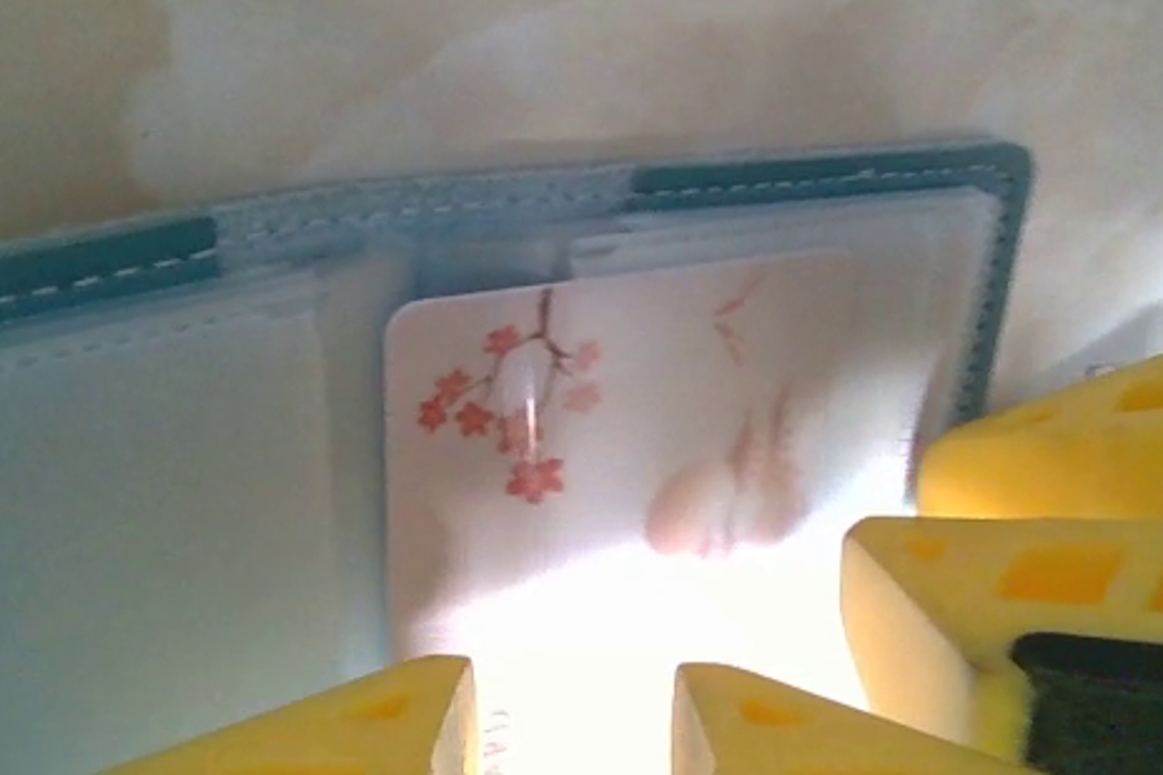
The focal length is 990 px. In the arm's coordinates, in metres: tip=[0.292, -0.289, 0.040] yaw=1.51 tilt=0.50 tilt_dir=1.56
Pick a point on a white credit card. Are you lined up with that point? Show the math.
White credit card: at (635, 442)
Where the gripper would land: (483, 579)
Error right in the picture: about 0.018 m
Error up in the picture: about 0.013 m
Picture right, in the arm's axes = (cos(yaw), sin(yaw)) = (cos(1.51), sin(1.51)) = (0.061, 0.998)
Picture up, in the arm's axes = (-sin(yaw), cos(yaw)) = (-0.998, 0.061)
Move = error right * picture right + error up * picture up = 0.018 * (0.061, 0.998) + 0.013 * (-0.998, 0.061) = (-0.012, 0.019) m
New position = tip + move = (0.292, -0.289) + (-0.012, 0.019) = (0.280, -0.270) m
Length of the move = sqrt((-0.012)^2 + 0.019^2) = 0.022 m
Lined up (within 0.02 m)? 0.022 >= 0.02, so no
